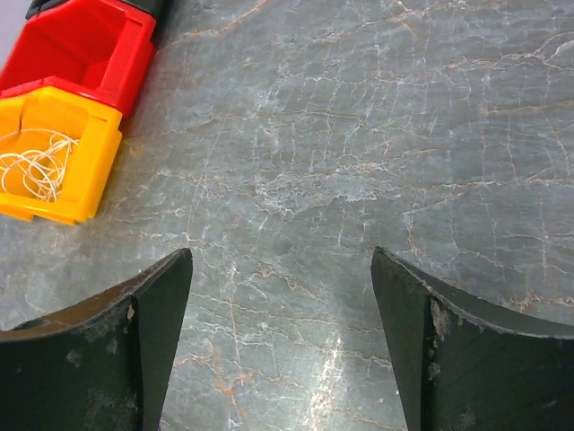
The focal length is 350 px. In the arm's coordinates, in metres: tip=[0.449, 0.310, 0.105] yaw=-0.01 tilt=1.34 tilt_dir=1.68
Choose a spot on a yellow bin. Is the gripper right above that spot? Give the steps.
Yellow bin: at (48, 108)
Going straight down, the gripper lands at: (341, 296)
Gap right in the picture ≈ -0.276 m
Gap up in the picture ≈ 0.206 m
Picture right, in the arm's axes = (cos(yaw), sin(yaw)) = (cos(-0.01), sin(-0.01)) = (1.000, -0.010)
Picture up, in the arm's axes = (-sin(yaw), cos(yaw)) = (0.010, 1.000)
Move = gap right · picture right + gap up · picture up = -0.276 · (1.000, -0.010) + 0.206 · (0.010, 1.000) = (-0.274, 0.209) m
Goal = tip + move = (0.449, 0.310) + (-0.274, 0.209) = (0.175, 0.519) m
Distance to move = √((-0.274)² + 0.209²) = 0.345 m
Lined up (within 0.02 m)? 0.345 ≥ 0.02, so no
